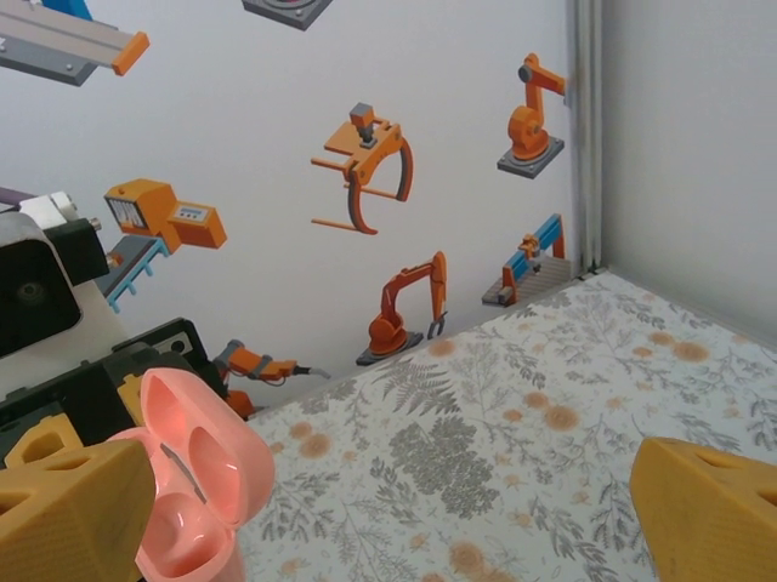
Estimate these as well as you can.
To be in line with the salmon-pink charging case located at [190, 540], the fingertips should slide 5.0 cm to the left.
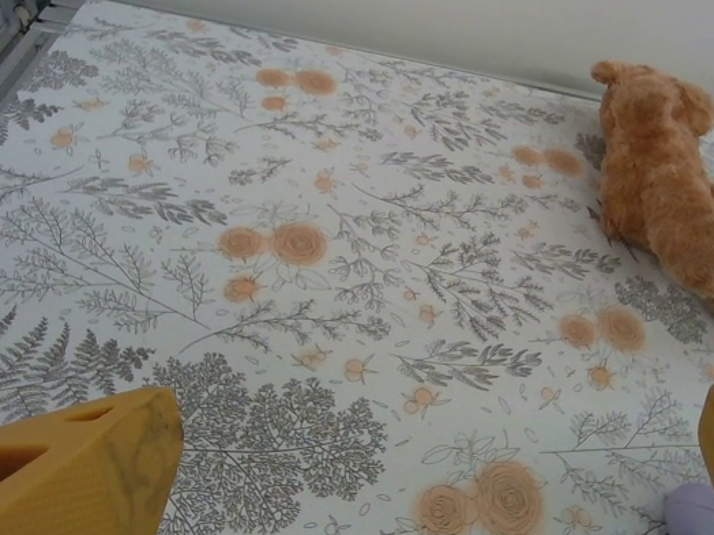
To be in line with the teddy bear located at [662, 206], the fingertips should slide 17.9 cm to the right.
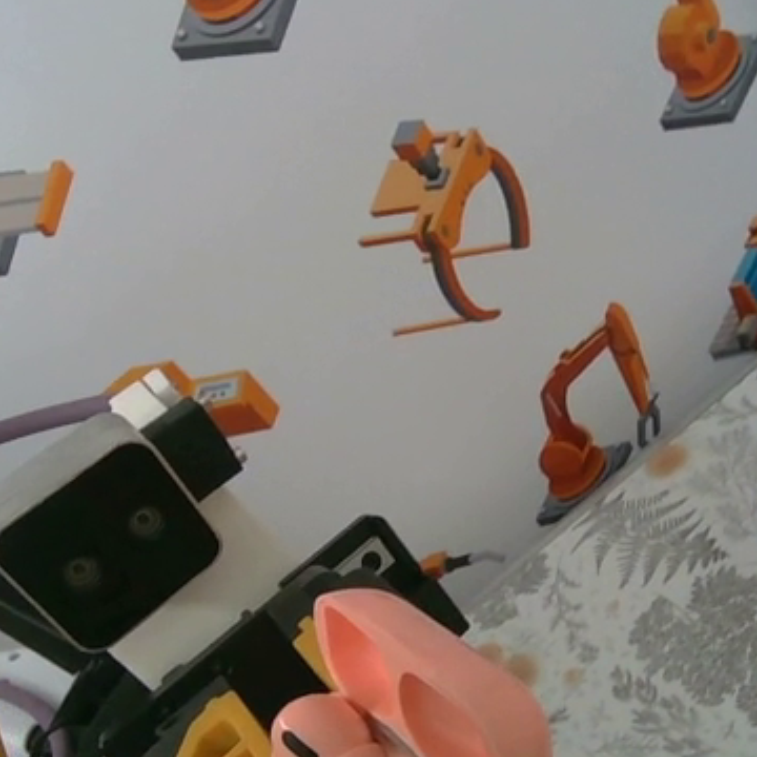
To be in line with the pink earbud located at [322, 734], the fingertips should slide 1.6 cm to the left.
